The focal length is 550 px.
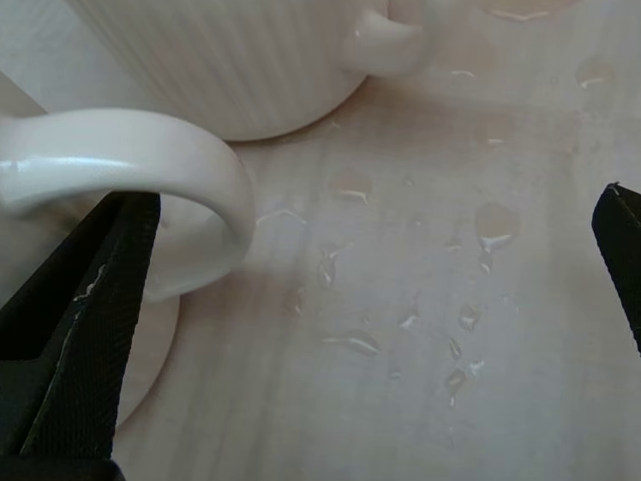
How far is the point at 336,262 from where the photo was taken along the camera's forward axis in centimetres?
15.9

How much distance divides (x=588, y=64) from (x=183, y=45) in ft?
0.392

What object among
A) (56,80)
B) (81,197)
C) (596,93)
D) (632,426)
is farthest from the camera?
(56,80)

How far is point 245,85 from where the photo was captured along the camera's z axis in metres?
0.148

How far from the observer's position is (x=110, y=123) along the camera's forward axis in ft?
0.313

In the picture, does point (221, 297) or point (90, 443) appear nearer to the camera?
point (90, 443)

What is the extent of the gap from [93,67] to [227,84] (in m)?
0.089

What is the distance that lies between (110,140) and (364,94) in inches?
4.00

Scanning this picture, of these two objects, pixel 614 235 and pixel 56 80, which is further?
pixel 56 80

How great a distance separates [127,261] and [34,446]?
0.034 metres

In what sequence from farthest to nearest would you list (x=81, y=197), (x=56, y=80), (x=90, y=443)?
(x=56, y=80), (x=81, y=197), (x=90, y=443)

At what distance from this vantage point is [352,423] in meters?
0.142

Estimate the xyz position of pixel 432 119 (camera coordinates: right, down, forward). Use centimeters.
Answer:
(3.5, -3.8, 16.9)

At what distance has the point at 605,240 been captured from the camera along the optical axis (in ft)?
0.355

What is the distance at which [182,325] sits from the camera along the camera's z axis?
0.162 meters

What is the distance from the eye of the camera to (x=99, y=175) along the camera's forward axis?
0.092 m

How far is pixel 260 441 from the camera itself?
0.146 meters

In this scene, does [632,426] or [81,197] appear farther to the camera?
[632,426]

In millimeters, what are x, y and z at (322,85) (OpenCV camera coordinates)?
(1, -45, 157)

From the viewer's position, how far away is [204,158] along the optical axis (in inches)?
3.87

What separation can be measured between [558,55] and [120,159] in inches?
5.44

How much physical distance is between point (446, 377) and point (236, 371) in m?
0.056

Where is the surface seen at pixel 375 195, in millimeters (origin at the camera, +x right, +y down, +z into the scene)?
(16, -14, 164)
